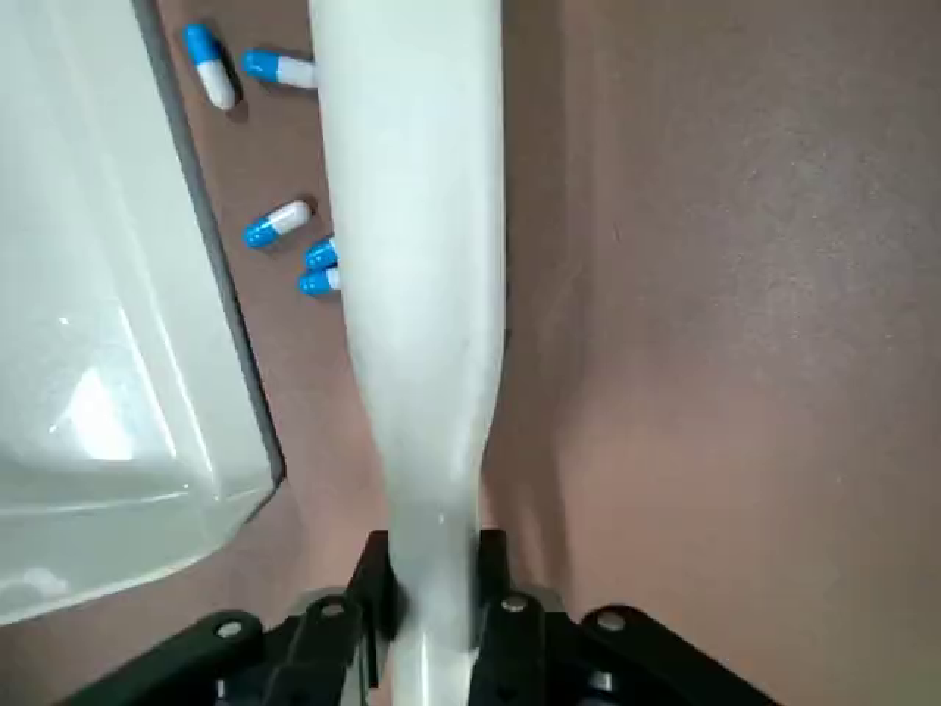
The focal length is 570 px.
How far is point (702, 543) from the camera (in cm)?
21.9
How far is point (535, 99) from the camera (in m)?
0.167
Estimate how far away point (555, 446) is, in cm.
20.0
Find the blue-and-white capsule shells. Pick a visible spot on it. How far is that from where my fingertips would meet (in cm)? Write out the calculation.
Where the fingertips would meet: pixel (441, 555), depth: about 15.6 cm
Blue-and-white capsule shells: pixel (278, 222), depth: about 16.5 cm
Ahead = object depth - fingertip depth = 16.5 - 15.6 = 0.9 cm
Right of the fingertips: about -4.8 cm
Down from the fingertips: about -9.3 cm
Total distance = sqrt(ahead^2 + right^2 + down^2) = sqrt(0.9^2 + (-4.8)^2 + (-9.3)^2) = 10.5 cm
